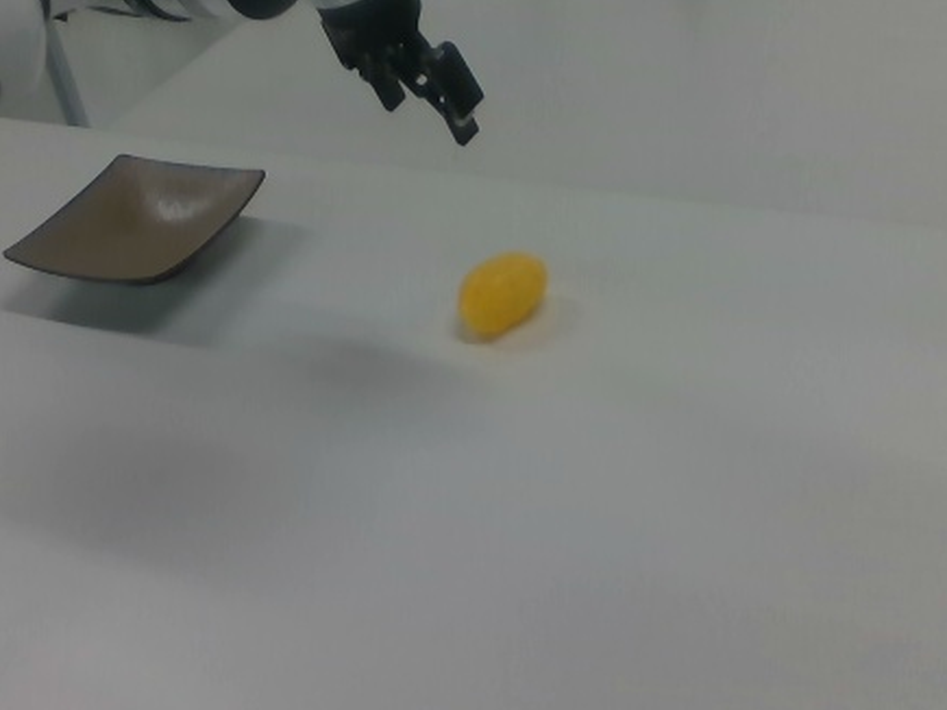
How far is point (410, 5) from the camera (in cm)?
100.0
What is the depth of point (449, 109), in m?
1.039
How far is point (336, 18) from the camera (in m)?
0.985
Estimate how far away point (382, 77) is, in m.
1.115
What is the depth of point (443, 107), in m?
1.038
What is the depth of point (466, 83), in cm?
102.1
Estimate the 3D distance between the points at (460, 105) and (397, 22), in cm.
8.1
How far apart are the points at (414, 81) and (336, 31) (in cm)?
7.6
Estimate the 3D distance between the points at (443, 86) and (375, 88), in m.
0.124
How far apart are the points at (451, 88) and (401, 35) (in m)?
0.055
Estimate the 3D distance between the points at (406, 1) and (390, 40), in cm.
3.1
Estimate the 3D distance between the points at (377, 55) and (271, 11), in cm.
19.2
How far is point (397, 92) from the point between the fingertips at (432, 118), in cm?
4.5
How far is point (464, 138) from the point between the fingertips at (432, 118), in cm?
5.2
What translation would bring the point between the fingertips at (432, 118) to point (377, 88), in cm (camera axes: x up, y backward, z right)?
2.6, -0.6, -4.6
